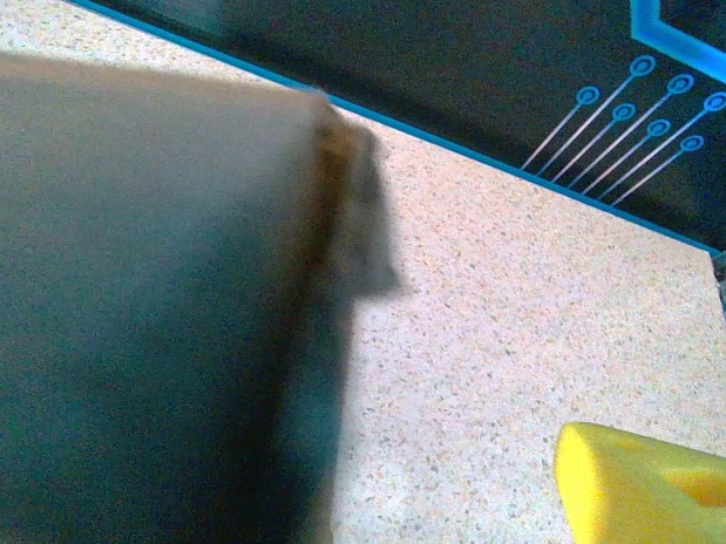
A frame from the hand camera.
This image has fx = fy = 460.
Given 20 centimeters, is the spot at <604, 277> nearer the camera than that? No.
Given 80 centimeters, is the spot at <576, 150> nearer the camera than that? Yes.
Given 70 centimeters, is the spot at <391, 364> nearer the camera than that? Yes.
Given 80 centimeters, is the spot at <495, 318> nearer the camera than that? Yes.
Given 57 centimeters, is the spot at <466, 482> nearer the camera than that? Yes.
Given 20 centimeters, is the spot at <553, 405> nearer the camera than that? No.
